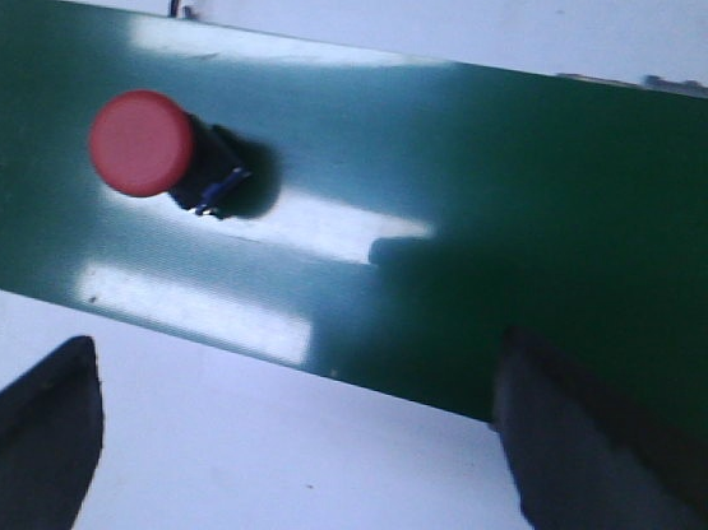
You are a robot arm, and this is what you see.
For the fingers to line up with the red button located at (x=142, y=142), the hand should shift 0.057 m left.
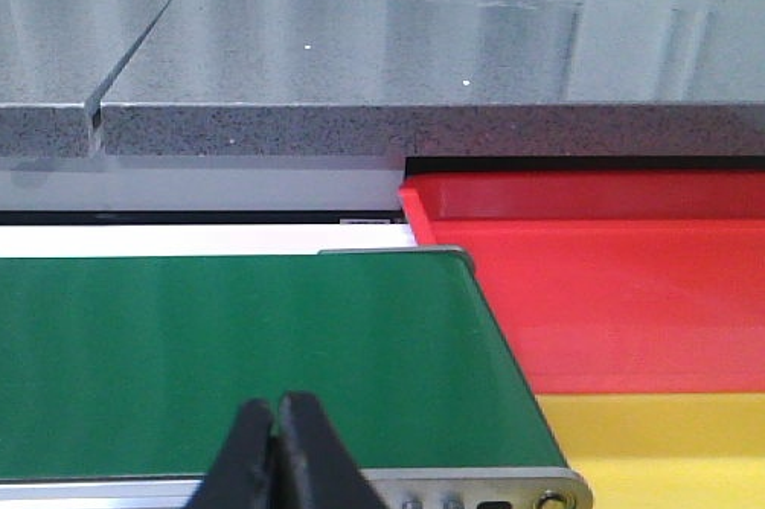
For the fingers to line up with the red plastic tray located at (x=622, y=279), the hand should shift 0.219 m right.
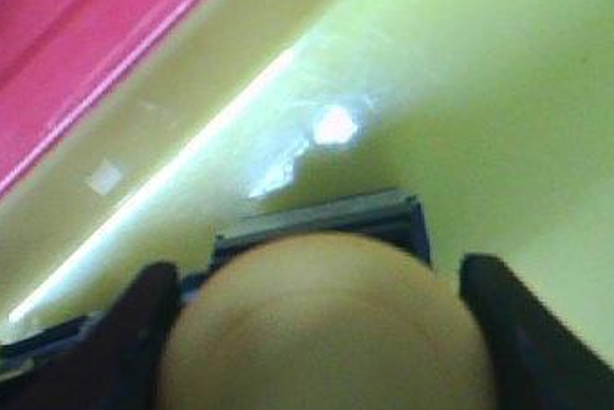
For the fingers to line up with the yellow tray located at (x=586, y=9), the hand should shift 0.049 m right.
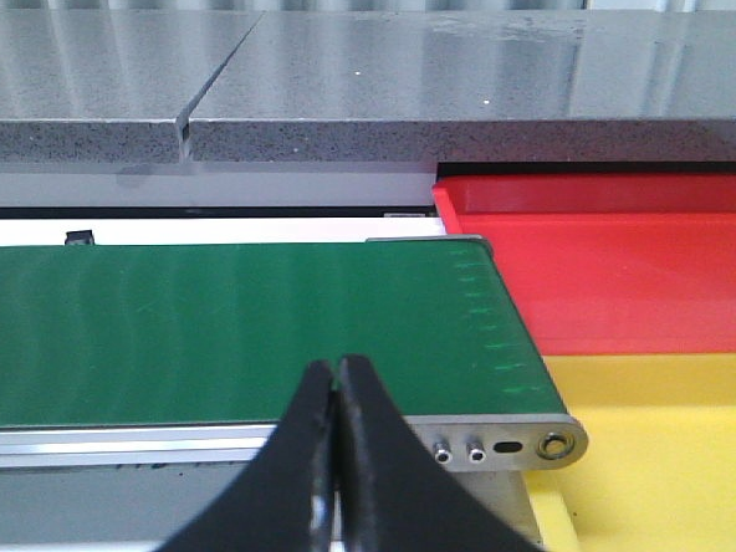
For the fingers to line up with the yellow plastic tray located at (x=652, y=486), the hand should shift 0.152 m right.
